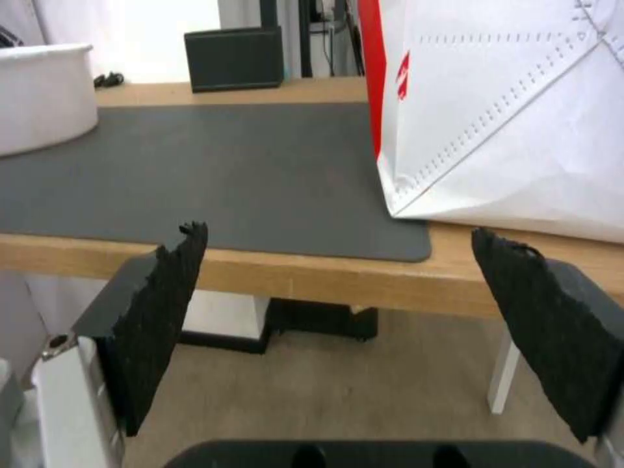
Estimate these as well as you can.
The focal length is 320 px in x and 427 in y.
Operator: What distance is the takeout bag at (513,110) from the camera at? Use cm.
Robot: 19 cm
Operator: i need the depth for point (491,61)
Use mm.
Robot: 187 mm
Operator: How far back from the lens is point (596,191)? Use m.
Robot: 0.19 m
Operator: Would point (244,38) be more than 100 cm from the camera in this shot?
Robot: nope
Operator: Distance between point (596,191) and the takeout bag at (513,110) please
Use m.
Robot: 0.06 m
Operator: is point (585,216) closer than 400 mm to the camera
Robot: yep
